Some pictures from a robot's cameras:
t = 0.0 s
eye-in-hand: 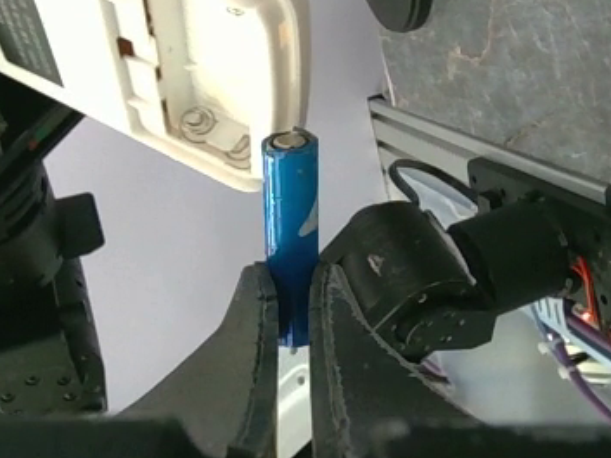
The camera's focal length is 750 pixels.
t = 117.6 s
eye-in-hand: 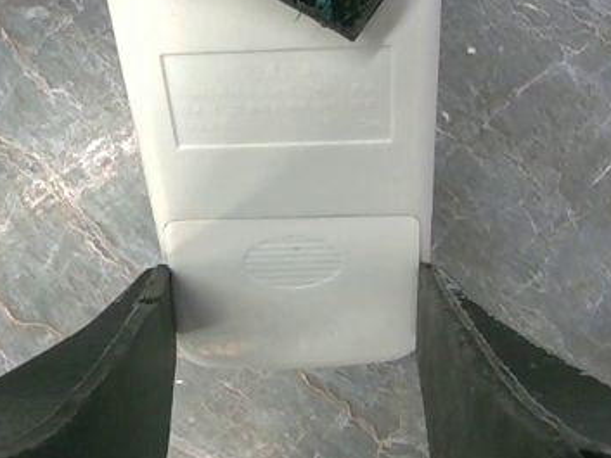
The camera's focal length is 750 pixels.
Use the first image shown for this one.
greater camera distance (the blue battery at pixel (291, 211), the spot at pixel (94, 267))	the spot at pixel (94, 267)
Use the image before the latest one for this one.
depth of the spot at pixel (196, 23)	5.0 in
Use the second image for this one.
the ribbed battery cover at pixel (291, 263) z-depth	5.6 in
